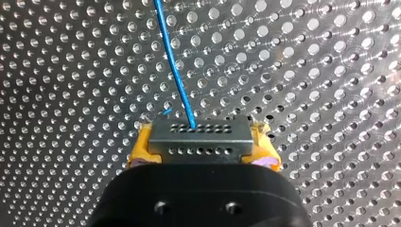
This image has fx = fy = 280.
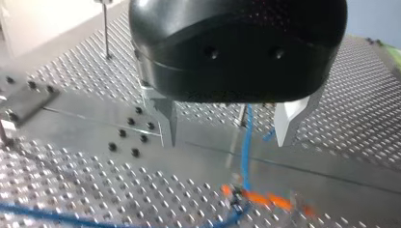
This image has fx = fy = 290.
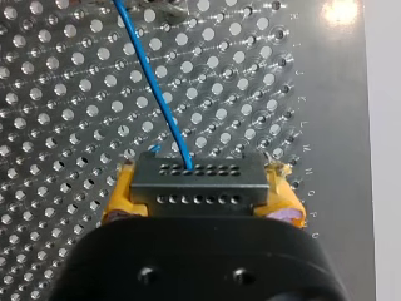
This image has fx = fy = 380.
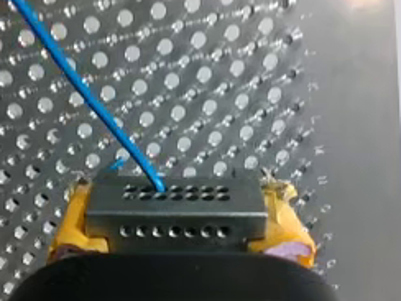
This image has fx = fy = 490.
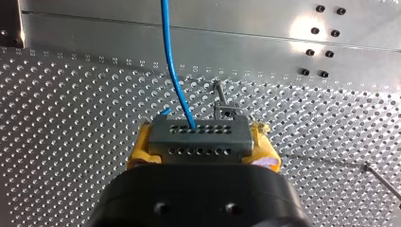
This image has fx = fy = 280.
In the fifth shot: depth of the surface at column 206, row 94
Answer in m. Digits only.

0.452

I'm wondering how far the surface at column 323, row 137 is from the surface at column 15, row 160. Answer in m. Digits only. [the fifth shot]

0.529

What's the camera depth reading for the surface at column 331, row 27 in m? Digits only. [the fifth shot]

0.416

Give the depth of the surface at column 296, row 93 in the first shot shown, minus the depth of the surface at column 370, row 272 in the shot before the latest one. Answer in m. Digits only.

-0.119

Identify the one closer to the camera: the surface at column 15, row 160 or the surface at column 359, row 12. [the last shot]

surface at column 359, row 12

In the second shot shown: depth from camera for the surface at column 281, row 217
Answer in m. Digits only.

0.324

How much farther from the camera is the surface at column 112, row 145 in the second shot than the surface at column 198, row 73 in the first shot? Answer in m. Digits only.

0.114

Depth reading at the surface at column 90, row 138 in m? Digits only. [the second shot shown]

0.389

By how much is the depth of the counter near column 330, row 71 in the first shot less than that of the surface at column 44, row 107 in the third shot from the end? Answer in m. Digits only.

0.067

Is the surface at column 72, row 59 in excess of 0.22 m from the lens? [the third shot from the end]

Yep.

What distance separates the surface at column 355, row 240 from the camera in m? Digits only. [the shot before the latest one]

0.361

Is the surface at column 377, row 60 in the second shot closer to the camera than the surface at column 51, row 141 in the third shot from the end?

Nope.

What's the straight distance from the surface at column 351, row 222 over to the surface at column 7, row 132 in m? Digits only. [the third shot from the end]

0.311

